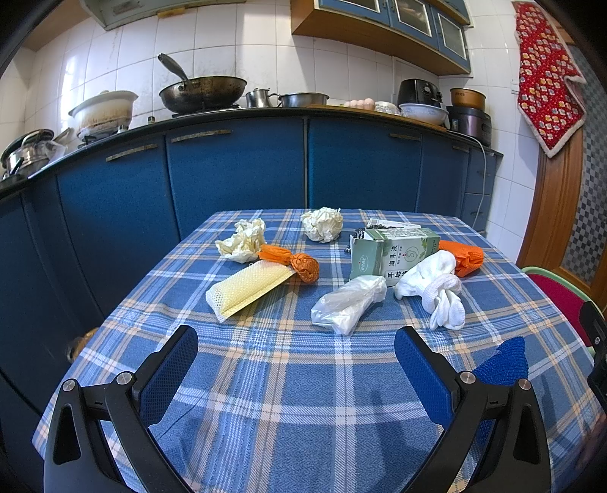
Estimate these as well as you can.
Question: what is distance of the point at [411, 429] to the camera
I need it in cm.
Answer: Roughly 10.3 centimetres.

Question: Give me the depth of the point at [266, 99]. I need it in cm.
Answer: Depth: 82.7 centimetres.

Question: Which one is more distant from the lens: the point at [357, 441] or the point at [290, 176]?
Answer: The point at [290, 176], I'd say.

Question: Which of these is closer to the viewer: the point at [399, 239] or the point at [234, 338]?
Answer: Looks like the point at [234, 338].

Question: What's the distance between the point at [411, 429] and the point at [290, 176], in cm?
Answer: About 62.1 centimetres.

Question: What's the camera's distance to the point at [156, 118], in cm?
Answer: Approximately 76.9 centimetres.

